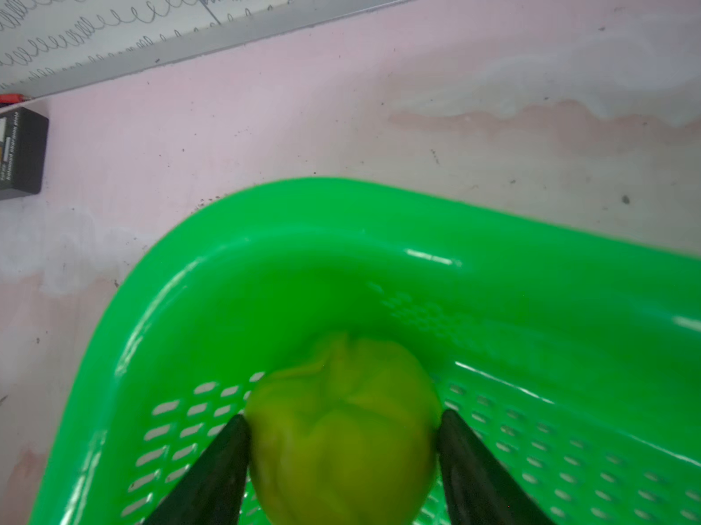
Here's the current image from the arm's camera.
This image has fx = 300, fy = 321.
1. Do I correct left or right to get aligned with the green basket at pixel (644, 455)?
Right
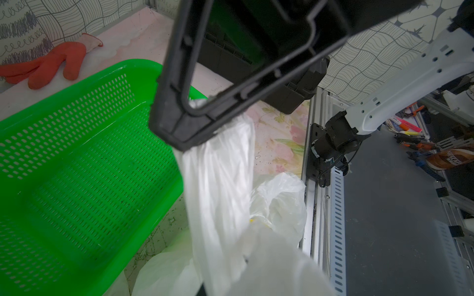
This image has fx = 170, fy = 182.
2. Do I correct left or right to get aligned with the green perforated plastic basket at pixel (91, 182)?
Left
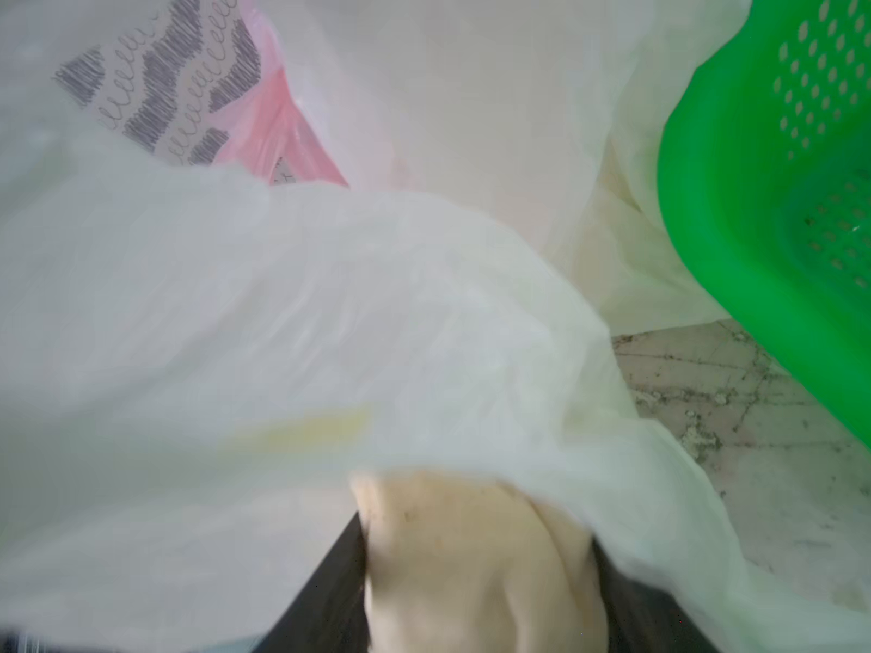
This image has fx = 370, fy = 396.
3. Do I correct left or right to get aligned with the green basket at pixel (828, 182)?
Right
